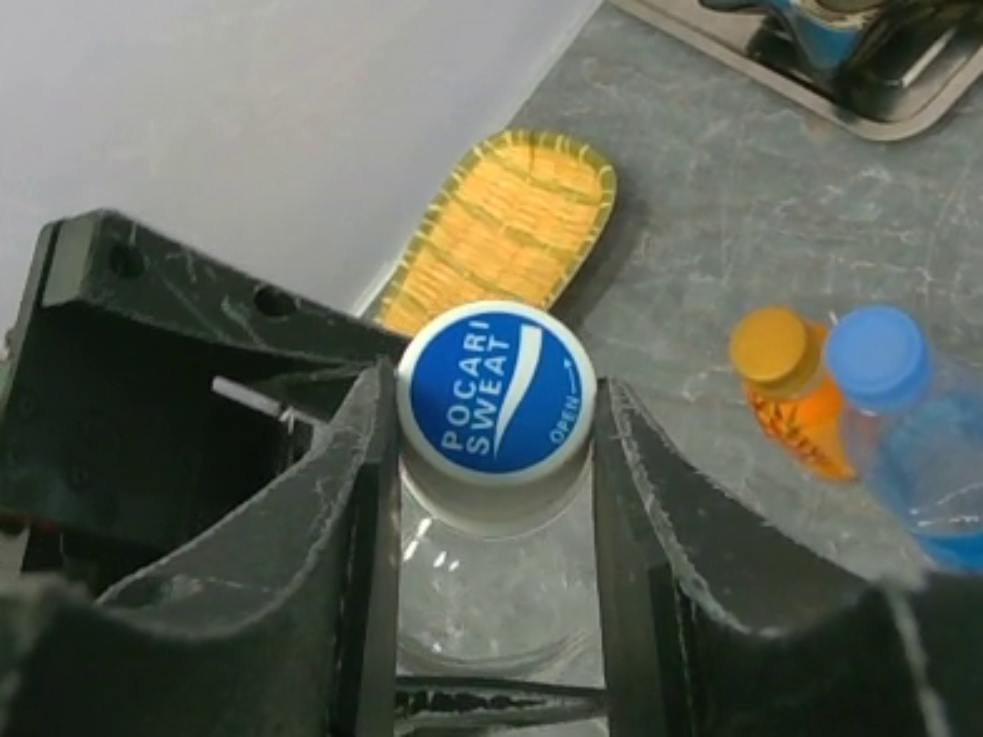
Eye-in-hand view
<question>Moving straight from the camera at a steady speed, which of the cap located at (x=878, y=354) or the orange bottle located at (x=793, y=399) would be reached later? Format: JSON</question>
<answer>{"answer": "the orange bottle"}</answer>
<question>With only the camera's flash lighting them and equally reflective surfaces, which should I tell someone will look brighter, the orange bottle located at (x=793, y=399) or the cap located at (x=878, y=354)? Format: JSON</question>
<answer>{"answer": "the cap"}</answer>
